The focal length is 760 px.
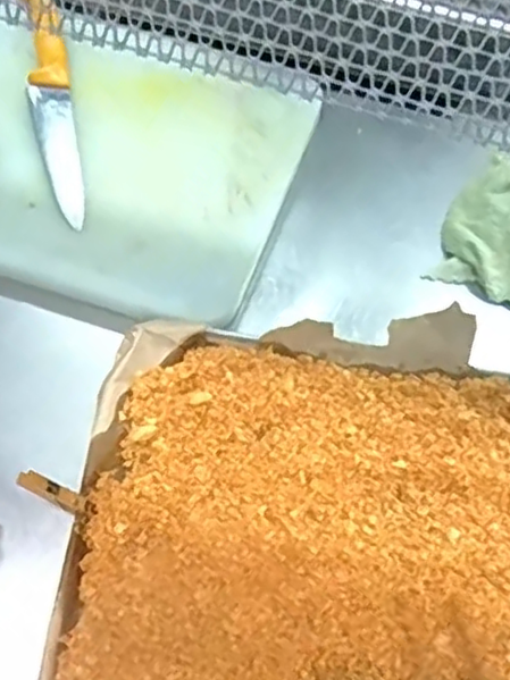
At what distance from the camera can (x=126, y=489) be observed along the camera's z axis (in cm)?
60.3

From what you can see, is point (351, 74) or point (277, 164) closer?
point (351, 74)

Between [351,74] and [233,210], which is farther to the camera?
[233,210]

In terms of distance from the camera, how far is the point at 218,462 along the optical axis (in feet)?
2.064

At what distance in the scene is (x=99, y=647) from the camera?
52.8 centimetres

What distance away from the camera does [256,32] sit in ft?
0.931

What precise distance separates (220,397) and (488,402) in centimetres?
23.6

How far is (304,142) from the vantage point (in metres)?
0.839

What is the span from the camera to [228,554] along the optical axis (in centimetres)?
58.1

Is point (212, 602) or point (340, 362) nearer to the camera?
point (212, 602)

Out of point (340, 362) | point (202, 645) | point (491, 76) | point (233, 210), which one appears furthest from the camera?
point (233, 210)

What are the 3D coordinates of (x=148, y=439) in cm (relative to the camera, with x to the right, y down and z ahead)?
(-8.9, 8.4, 62.7)

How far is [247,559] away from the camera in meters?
0.581

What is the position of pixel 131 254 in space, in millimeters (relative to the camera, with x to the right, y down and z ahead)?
(-116, -78, 722)

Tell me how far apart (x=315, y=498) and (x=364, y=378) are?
0.123m

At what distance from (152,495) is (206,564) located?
7.2 cm

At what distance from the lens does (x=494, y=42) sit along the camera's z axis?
270mm

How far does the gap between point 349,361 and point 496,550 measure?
201mm

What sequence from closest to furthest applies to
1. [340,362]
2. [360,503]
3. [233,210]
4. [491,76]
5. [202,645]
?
[491,76], [202,645], [360,503], [340,362], [233,210]

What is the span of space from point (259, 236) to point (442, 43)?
0.494m

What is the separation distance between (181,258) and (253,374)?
13.9cm

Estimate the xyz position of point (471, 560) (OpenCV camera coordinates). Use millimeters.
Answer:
(171, 175, 593)

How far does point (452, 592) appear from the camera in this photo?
0.579m
